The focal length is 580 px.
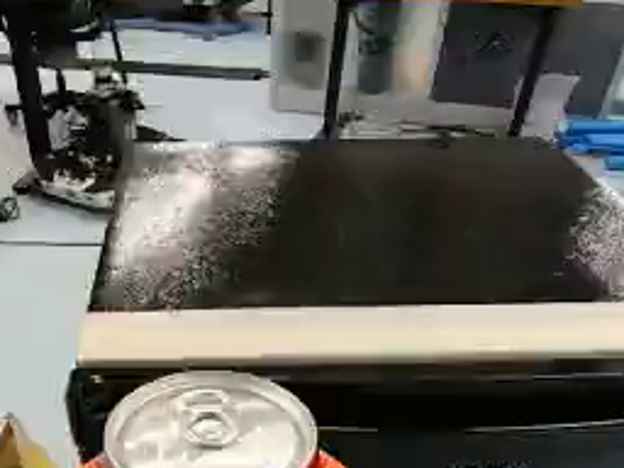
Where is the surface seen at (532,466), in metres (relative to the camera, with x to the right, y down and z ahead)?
(0.134, 0.142, 0.360)

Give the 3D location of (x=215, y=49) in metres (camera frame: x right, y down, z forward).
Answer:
(-0.779, -1.402, 4.937)

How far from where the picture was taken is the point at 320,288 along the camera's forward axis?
16.42 inches

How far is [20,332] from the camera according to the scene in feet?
5.22

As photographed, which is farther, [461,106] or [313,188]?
[461,106]

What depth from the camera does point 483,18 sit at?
3242 millimetres

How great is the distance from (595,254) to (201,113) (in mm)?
3289

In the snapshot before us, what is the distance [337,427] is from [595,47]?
337.1 cm

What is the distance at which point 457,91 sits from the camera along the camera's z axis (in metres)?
3.39

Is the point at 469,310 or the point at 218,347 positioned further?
the point at 469,310

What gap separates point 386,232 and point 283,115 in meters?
3.19

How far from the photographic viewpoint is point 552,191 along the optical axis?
608 millimetres

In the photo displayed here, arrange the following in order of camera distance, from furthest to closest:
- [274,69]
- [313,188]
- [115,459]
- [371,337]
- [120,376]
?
[274,69], [313,188], [371,337], [120,376], [115,459]

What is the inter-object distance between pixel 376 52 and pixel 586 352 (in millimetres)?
3161

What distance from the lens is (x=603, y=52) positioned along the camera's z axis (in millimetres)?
3301

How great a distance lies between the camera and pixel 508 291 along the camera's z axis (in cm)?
43.5

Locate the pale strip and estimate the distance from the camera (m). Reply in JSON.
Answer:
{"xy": [427, 335], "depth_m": 0.375}

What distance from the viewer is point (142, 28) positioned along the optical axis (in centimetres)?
557.0
